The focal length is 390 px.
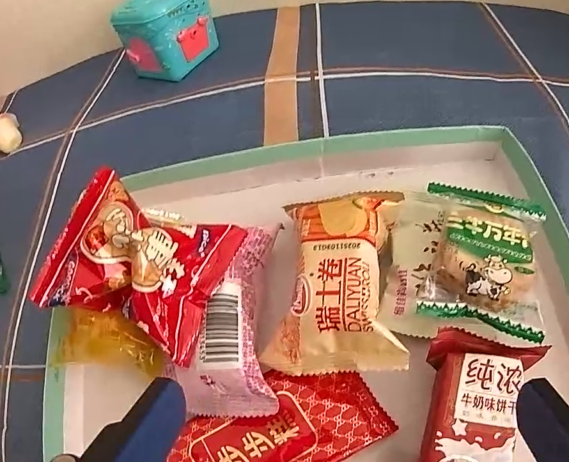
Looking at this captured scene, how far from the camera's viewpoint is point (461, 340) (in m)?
0.161

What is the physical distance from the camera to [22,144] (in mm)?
373

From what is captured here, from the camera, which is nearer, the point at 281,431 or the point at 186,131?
the point at 281,431

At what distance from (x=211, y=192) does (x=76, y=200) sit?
0.130 meters

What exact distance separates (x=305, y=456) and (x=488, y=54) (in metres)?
0.373

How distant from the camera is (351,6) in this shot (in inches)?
15.90

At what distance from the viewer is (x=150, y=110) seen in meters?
0.341

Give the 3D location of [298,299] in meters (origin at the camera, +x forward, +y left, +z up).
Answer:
(0.171, -0.006, -0.030)

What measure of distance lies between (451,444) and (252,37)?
0.407m

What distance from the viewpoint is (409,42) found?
1.116ft

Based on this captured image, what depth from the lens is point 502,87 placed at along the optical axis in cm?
28.7

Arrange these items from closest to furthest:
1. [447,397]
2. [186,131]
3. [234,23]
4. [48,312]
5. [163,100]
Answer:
1. [447,397]
2. [48,312]
3. [186,131]
4. [163,100]
5. [234,23]

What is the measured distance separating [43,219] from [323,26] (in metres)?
0.331

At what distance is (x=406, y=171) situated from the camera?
0.253 m

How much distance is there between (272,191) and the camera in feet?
0.857

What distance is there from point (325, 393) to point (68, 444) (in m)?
0.157

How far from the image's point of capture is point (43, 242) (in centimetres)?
28.3

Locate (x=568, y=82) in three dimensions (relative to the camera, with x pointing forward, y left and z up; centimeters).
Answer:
(28.9, -26.6, 15.6)

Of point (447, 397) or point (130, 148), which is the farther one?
point (130, 148)

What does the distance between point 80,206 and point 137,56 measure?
251 millimetres

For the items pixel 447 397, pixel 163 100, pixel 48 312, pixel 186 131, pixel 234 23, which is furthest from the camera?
pixel 234 23

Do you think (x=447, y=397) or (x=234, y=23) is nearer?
(x=447, y=397)

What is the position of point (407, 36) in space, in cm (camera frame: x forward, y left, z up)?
(34.8, -11.5, 19.9)
